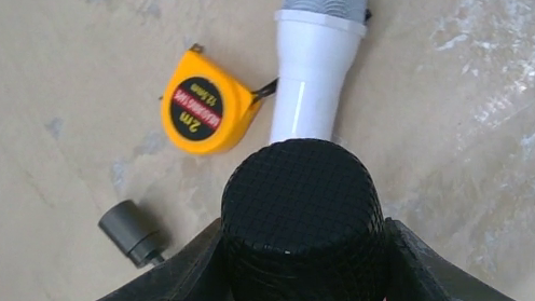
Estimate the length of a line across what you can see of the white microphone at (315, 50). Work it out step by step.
Physical size ≈ 4.1 cm
Opposite edges: (277, 49), (355, 53)
Size in pixels = sqrt((355 - 277)^2 + (53 - 49)^2) = 78 px
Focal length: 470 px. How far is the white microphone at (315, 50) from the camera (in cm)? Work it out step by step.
Distance from the camera = focal length * physical size / size in pixels = 470 * 4.1 / 78 = 24.7 cm
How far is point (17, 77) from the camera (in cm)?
36.9
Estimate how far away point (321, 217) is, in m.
0.117
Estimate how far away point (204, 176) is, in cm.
31.3
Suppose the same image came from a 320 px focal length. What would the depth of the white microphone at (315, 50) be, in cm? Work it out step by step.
Distance from the camera = focal length * physical size / size in pixels = 320 * 4.1 / 78 = 16.8 cm
